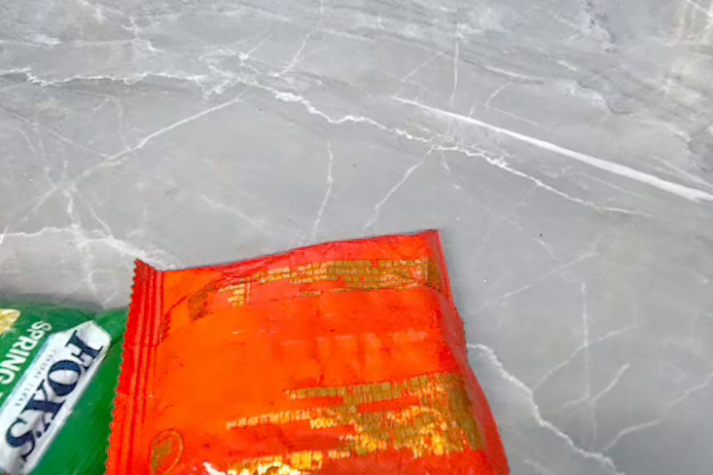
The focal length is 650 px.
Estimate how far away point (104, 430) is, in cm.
17.0
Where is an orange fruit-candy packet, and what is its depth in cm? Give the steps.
Pixel: (303, 406)
Edges: (114, 427), (466, 359)
Size in the image = sqrt((466 - 114)**2 + (427 - 359)**2) = 359 px
Actual size ~ 9.2 cm
Distance = focal length * actual size / size in the image = 650 * 9.2 / 359 = 16.7 cm
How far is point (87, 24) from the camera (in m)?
0.300
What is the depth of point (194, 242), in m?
0.222
